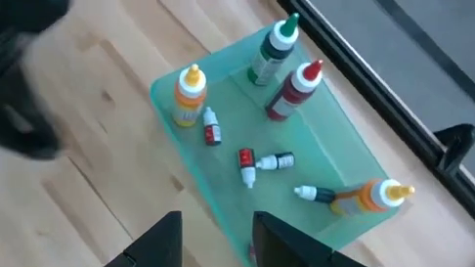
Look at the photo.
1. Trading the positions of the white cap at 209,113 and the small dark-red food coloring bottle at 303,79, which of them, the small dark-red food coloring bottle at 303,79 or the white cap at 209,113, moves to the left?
the small dark-red food coloring bottle
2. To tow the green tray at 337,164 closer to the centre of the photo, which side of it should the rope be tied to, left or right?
left
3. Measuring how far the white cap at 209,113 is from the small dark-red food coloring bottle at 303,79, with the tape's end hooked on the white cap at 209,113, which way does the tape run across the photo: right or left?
right
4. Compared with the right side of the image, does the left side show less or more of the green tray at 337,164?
less
